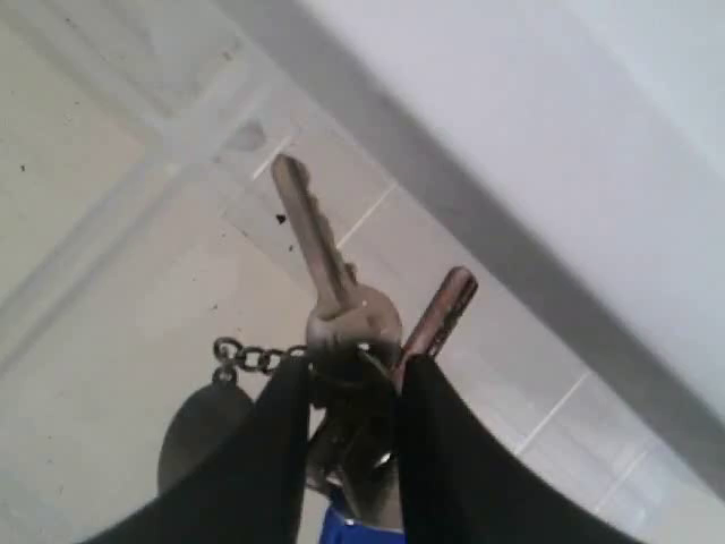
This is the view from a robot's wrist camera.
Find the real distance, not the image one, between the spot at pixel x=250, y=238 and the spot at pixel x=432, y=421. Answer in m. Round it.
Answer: Close to 0.19 m.
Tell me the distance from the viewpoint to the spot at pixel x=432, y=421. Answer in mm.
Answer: 87 mm.
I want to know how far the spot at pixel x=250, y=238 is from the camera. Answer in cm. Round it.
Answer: Maybe 26 cm.
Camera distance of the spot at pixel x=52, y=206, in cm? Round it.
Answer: The depth is 25 cm.
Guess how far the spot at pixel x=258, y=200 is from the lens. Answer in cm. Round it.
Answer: Depth: 27 cm.
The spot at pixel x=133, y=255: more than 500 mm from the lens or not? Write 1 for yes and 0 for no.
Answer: 0
